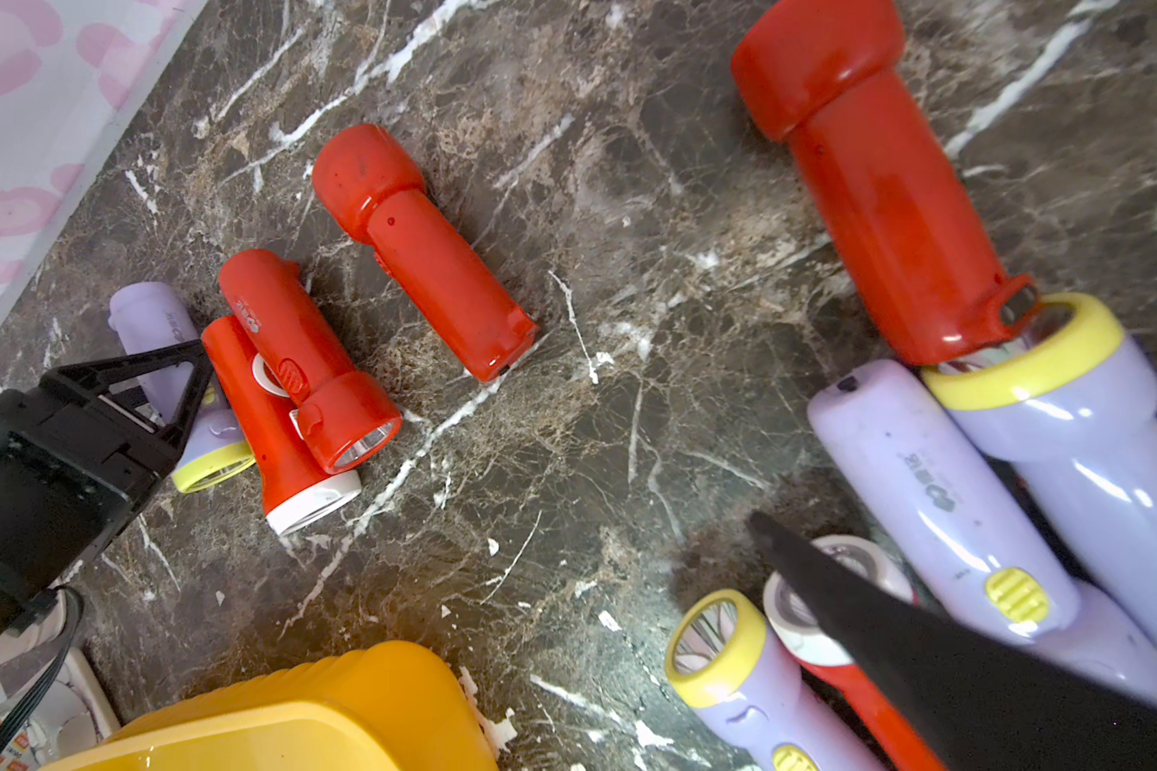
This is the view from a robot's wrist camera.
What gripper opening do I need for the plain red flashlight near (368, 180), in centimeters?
3.6 centimeters
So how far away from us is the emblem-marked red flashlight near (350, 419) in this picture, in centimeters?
22.6 centimeters
